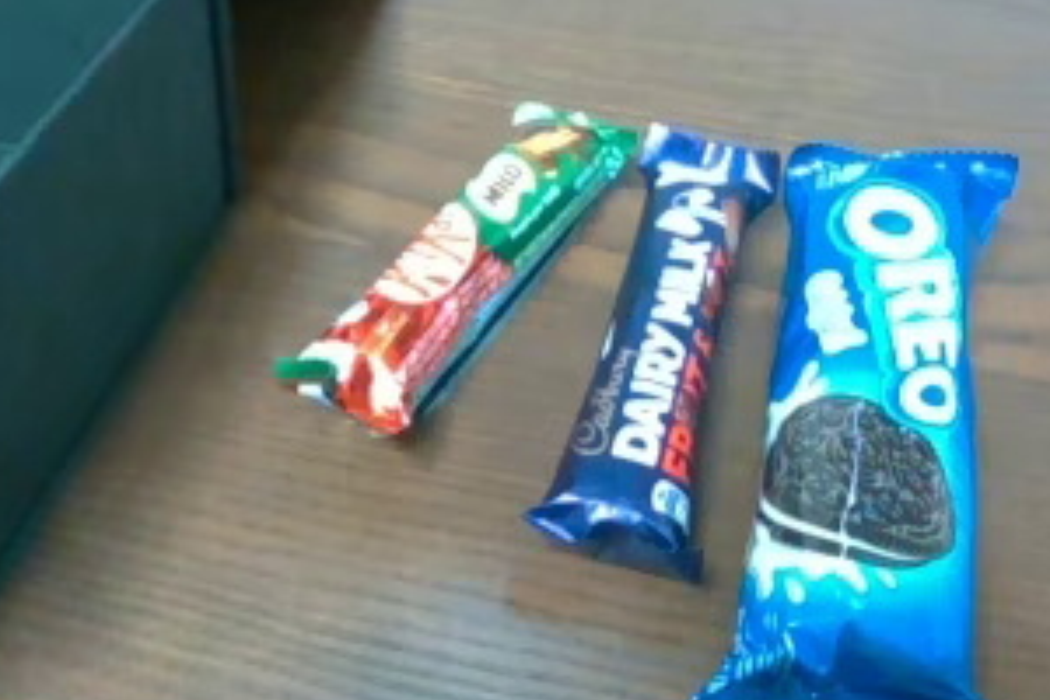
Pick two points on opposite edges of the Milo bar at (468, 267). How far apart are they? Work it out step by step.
Physical span ≈ 3.1 cm
Edge pixels: (425, 228), (510, 306)
Span in the image = √((510 - 425)² + (306 - 228)²) = 115 px
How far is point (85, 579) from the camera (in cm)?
24.8
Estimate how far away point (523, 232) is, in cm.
29.7
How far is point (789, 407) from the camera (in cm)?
24.0
